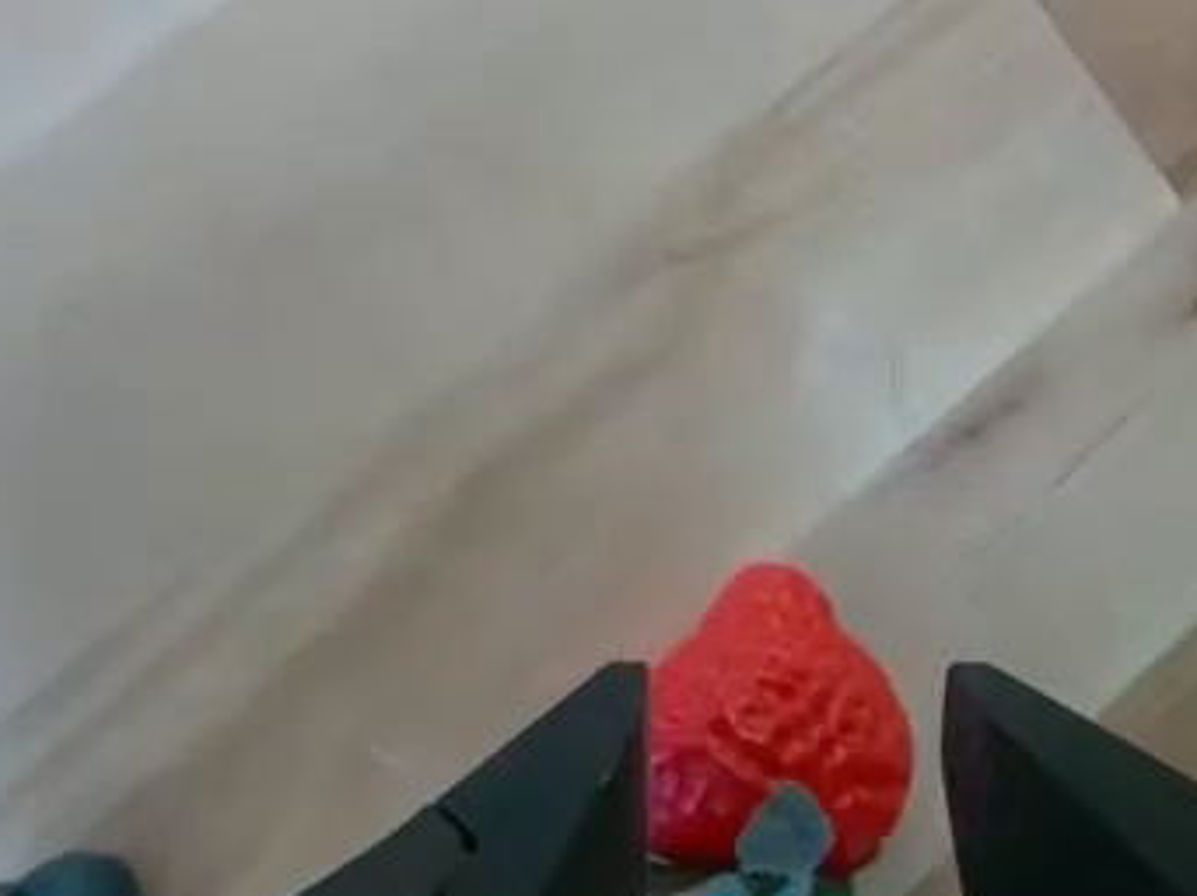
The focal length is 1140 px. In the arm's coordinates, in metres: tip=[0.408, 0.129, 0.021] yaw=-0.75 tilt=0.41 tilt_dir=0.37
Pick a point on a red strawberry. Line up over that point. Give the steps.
Red strawberry: pixel (778, 743)
Going straight down, the gripper lands at: (785, 703)
Offset right in the picture ~ -0.002 m
Offset up in the picture ~ -0.004 m
Picture right, in the arm's axes = (cos(yaw), sin(yaw)) = (cos(-0.75), sin(-0.75)) = (0.732, -0.682)
Picture up, in the arm's axes = (-sin(yaw), cos(yaw)) = (0.682, 0.732)
Move = offset right * picture right + offset up * picture up = -0.002 * (0.732, -0.682) + (-0.004) * (0.682, 0.732) = (-0.004, -0.002) m
Goal = tip + move = (0.408, 0.129) + (-0.004, -0.002) = (0.404, 0.127) m
Distance to move = sqrt((-0.004)**2 + (-0.002)**2) = 0.004 m
Lined up already (within 0.02 m)? 0.004 < 0.02, so yes
